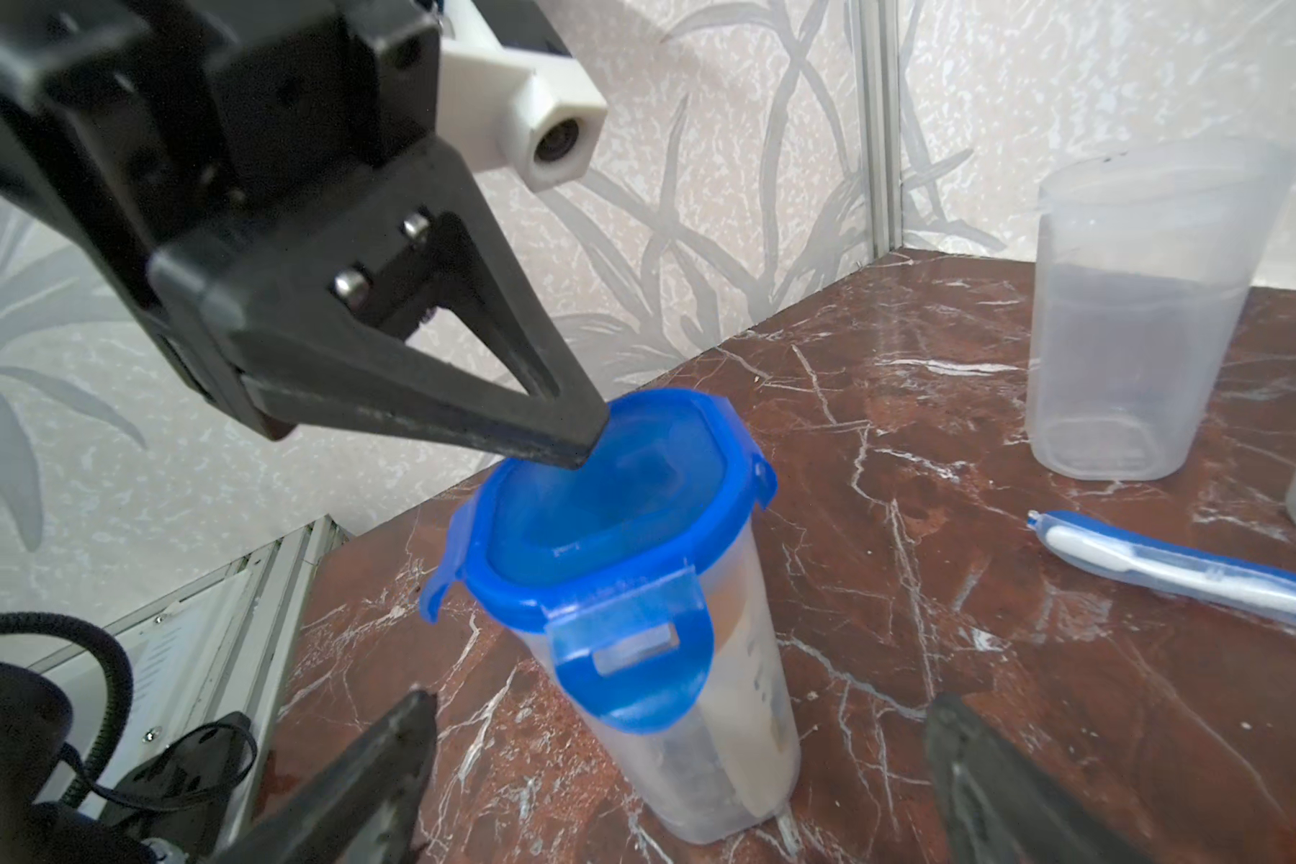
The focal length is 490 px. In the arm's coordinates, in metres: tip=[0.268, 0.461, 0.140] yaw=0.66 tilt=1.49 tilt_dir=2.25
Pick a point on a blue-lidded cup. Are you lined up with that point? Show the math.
Blue-lidded cup: at (635, 599)
Where the gripper would land if it went straight down: (685, 725)
Gap right in the picture ≈ -0.006 m
Gap up in the picture ≈ 0.016 m
Picture right, in the arm's axes = (cos(yaw), sin(yaw)) = (cos(0.66), sin(0.66)) = (0.790, 0.613)
Picture up, in the arm's axes = (-sin(yaw), cos(yaw)) = (-0.613, 0.790)
Move = gap right × picture right + gap up × picture up = -0.006 × (0.790, 0.613) + 0.016 × (-0.613, 0.790) = (-0.015, 0.009) m
Goal = tip + move = (0.268, 0.461) + (-0.015, 0.009) = (0.253, 0.470) m
Distance to move = √((-0.015)² + 0.009²) = 0.017 m
Lined up (within 0.02 m)? 0.017 < 0.02, so yes
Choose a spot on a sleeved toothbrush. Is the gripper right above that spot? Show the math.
Sleeved toothbrush: at (1197, 585)
Where the gripper would land if it went straight down: (685, 725)
Gap right in the picture ≈ 0.186 m
Gap up in the picture ≈ 0.086 m
Picture right, in the arm's axes = (cos(yaw), sin(yaw)) = (cos(0.66), sin(0.66)) = (0.790, 0.613)
Picture up, in the arm's axes = (-sin(yaw), cos(yaw)) = (-0.613, 0.790)
Move = gap right × picture right + gap up × picture up = 0.186 × (0.790, 0.613) + 0.086 × (-0.613, 0.790) = (0.094, 0.182) m
Goal = tip + move = (0.268, 0.461) + (0.094, 0.182) = (0.362, 0.643) m
Distance to move = √(0.094² + 0.182²) = 0.205 m
Lined up (within 0.02 m)? 0.205 ≥ 0.02, so no
